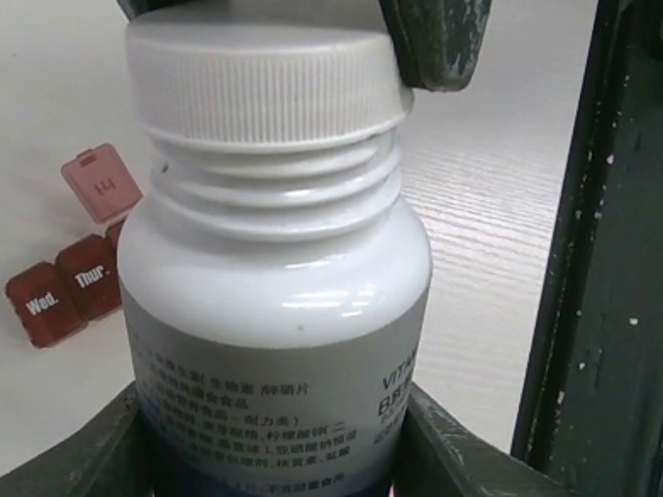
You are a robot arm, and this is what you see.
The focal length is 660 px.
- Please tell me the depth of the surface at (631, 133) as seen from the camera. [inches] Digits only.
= 15.4
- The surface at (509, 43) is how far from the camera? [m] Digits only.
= 0.394
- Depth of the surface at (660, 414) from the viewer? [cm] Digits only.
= 36.1
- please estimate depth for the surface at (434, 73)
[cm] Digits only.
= 8.9
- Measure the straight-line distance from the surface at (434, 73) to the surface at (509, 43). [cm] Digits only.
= 33.1
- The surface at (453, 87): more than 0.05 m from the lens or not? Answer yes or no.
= Yes.
